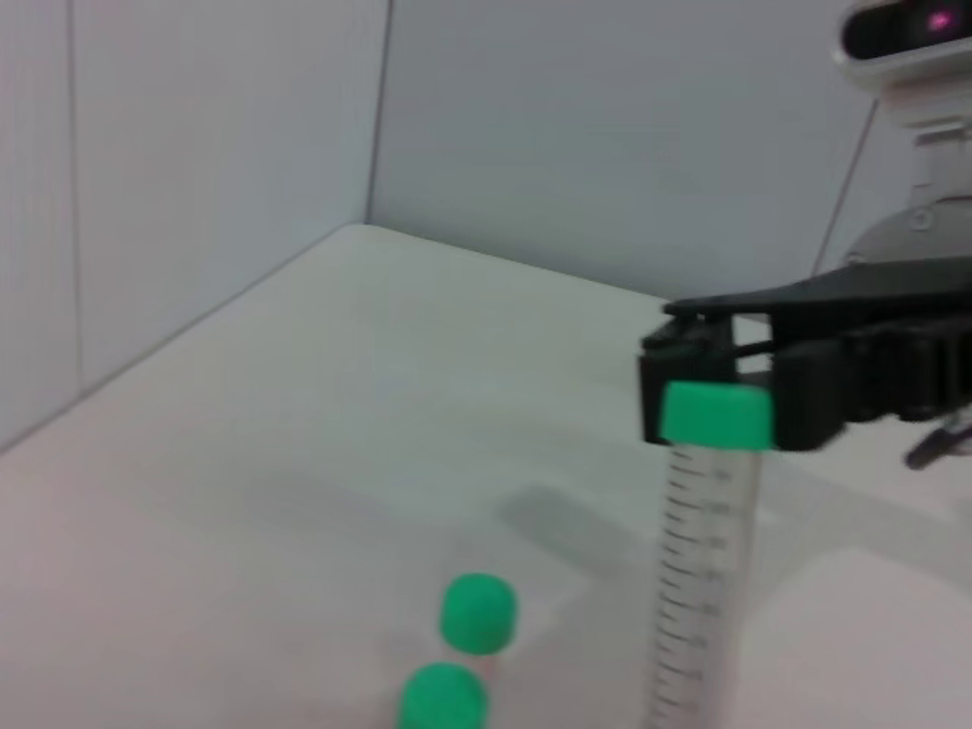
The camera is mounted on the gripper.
<question>Looking at this photo, what's the depth of the cap at (477, 623)?</question>
<answer>238 mm</answer>
<question>gripper aperture needed for the cap at (477, 623)?</question>
<answer>20 mm</answer>
